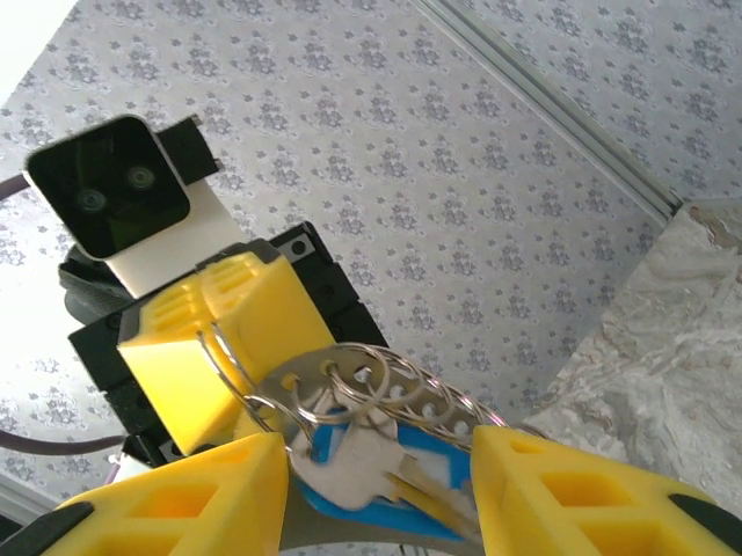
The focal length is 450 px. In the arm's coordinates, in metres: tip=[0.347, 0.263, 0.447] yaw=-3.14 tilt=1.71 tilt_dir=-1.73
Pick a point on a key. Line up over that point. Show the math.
Key: at (371, 475)
Where the gripper would land: (391, 460)
Error right in the image ≈ -0.005 m
Error up in the image ≈ 0.000 m
Image right, in the arm's axes = (cos(yaw), sin(yaw)) = (cos(-3.14), sin(-3.14)) = (-1.000, -0.002)
Image up, in the arm's axes = (-sin(yaw), cos(yaw)) = (0.002, -1.000)
Move = error right × image right + error up × image up = -0.005 × (-1.000, -0.002) + 0.000 × (0.002, -1.000) = (0.005, 0.000) m
New position = tip + move = (0.347, 0.263) + (0.005, 0.000) = (0.352, 0.263) m
Distance to move = √(0.005² + 0.000²) = 0.005 m
Lined up already (within 0.02 m)? 0.005 < 0.02, so yes
